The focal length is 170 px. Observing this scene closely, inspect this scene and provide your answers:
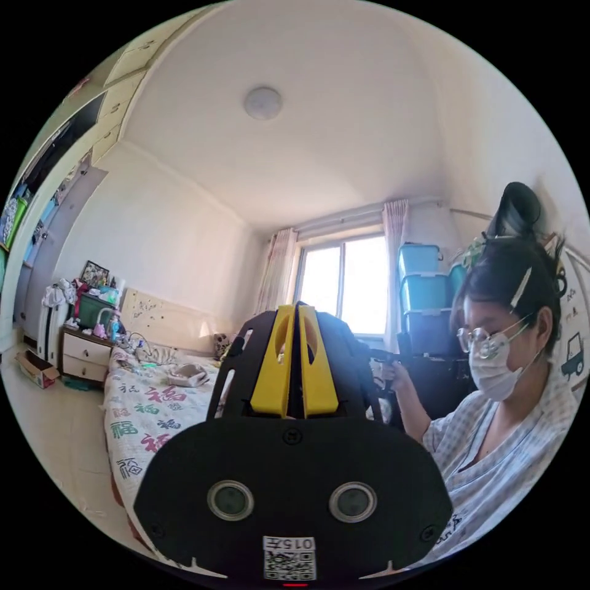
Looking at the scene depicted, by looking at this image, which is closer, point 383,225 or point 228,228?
point 383,225

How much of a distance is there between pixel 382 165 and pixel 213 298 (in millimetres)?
2942

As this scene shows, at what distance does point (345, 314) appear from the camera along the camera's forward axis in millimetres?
2313

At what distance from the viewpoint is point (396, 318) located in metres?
1.607

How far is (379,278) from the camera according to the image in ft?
7.113

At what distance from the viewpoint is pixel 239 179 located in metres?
1.983

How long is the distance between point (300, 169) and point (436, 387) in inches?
102.30

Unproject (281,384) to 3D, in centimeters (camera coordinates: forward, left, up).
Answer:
(6.8, 0.7, -3.6)

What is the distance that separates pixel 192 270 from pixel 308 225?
6.504 ft

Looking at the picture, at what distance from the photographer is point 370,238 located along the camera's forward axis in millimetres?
2380

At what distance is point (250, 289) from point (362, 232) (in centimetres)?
216.0

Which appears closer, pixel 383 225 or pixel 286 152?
pixel 286 152

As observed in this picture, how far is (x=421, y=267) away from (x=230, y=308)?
2.699 meters

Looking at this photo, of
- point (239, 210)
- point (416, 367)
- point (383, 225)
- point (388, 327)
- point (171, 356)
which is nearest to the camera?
point (416, 367)

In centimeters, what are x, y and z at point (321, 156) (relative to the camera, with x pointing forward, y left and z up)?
(154.9, -27.0, 165.3)

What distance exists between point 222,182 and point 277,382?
9.344 feet

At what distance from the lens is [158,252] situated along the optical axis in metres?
1.737

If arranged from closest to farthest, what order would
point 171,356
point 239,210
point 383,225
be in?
1. point 171,356
2. point 383,225
3. point 239,210

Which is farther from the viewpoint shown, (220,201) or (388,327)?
(220,201)

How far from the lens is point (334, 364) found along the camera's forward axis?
7.7 centimetres

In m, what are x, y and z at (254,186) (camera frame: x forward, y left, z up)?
(2.115, 0.637, 1.645)

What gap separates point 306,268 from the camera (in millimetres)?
2982

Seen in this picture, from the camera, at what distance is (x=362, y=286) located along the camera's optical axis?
7.478ft
